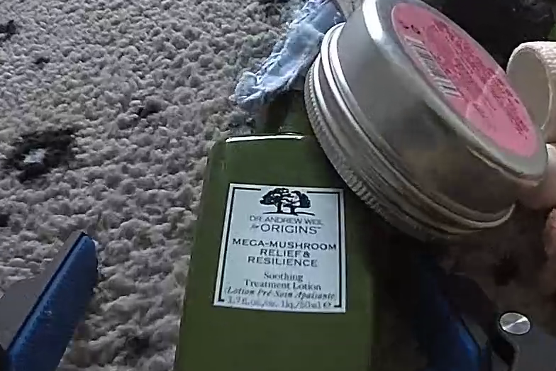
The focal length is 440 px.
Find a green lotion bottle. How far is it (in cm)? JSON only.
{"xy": [277, 312], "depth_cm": 7.9}
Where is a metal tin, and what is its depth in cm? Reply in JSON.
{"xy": [415, 113], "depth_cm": 8.2}
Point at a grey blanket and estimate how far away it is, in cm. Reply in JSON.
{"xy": [5, 59], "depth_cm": 18.4}
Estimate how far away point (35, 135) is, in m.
0.149
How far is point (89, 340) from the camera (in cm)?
10.1
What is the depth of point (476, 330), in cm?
7.1
